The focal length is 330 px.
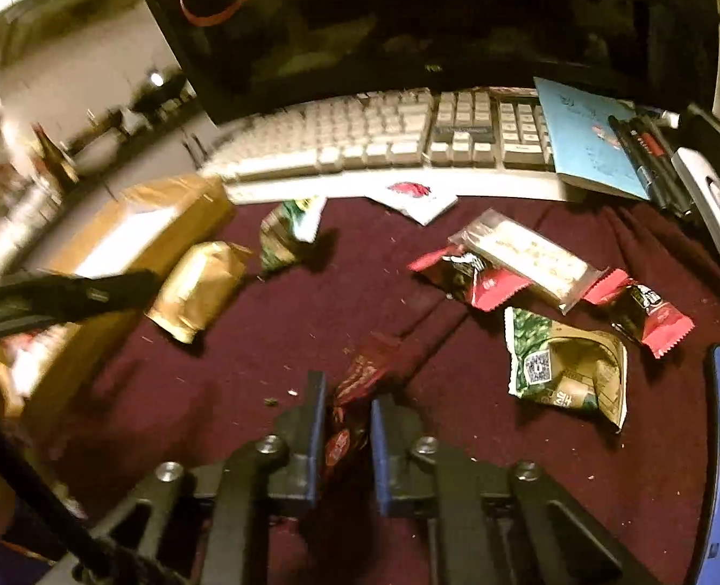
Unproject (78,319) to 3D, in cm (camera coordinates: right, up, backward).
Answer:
(-11.5, -1.1, -9.9)

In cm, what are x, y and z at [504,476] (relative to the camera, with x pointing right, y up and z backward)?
(3.7, -4.6, -6.8)

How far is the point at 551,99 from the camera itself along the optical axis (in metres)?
0.235

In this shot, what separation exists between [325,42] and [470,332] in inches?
14.21

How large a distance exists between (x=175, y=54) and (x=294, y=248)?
427 mm

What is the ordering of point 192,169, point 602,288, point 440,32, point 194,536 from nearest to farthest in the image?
point 194,536, point 602,288, point 440,32, point 192,169

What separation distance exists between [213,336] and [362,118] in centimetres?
26.4

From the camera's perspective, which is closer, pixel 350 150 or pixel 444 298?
pixel 444 298

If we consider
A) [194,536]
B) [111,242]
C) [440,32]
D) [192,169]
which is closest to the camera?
[194,536]

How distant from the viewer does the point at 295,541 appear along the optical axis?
103mm

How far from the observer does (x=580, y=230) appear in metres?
0.183

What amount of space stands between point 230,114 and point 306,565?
0.541 metres

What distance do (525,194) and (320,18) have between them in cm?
29.7

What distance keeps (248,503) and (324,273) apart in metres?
0.167

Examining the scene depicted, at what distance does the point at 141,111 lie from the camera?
1.064 metres

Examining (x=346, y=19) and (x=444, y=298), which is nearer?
(x=444, y=298)

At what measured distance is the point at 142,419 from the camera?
0.159 metres

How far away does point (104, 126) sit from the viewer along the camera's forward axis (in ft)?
2.759

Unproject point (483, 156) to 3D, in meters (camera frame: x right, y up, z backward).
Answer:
(0.101, 0.110, -0.242)

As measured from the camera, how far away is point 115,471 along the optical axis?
5.27 inches

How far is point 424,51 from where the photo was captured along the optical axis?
0.951ft

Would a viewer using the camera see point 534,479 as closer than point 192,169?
Yes

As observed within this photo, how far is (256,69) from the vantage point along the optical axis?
358 millimetres
